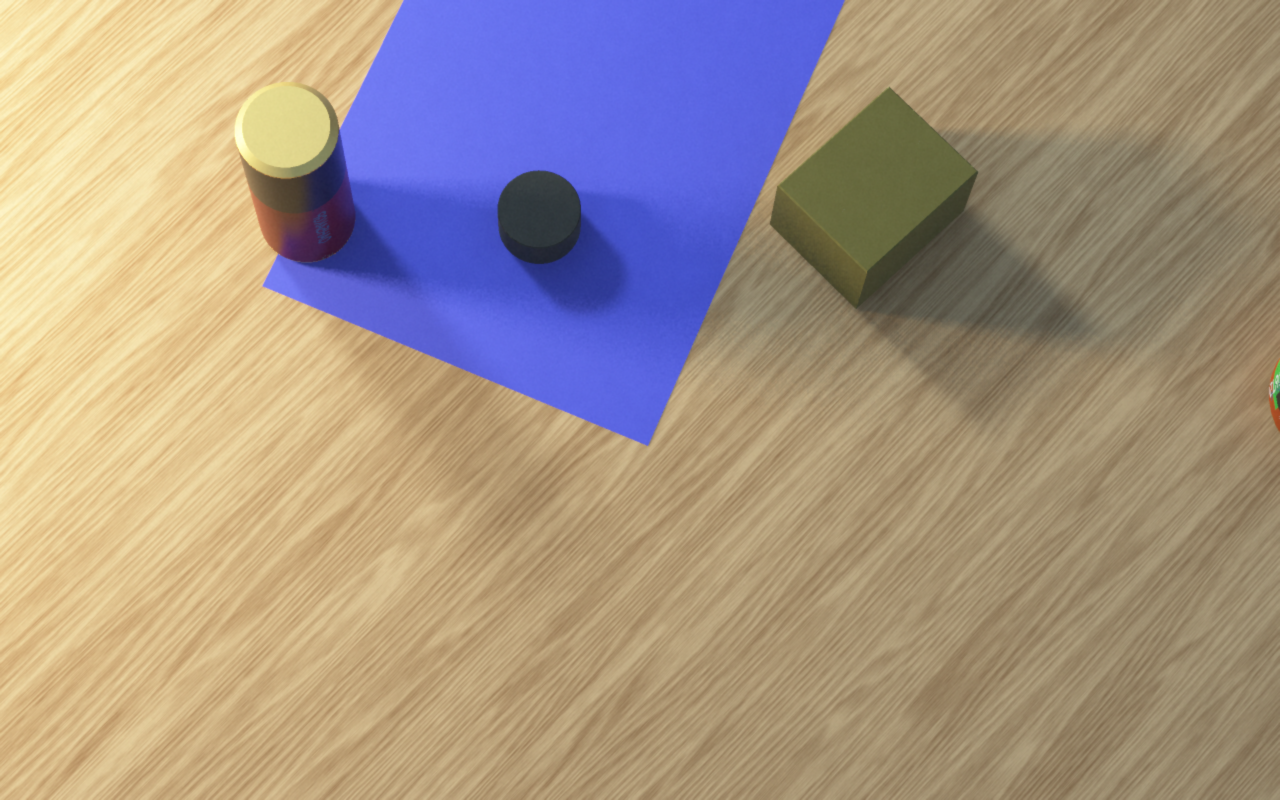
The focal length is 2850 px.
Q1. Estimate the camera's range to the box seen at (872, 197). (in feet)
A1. 5.0 feet

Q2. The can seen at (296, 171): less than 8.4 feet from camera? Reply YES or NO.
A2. YES

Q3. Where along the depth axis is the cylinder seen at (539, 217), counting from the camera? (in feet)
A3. 5.1 feet

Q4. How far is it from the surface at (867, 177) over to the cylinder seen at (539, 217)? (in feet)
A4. 0.6 feet

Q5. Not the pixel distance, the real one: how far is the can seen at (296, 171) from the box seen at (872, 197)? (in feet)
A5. 1.0 feet

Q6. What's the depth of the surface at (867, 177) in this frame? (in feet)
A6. 5.0 feet

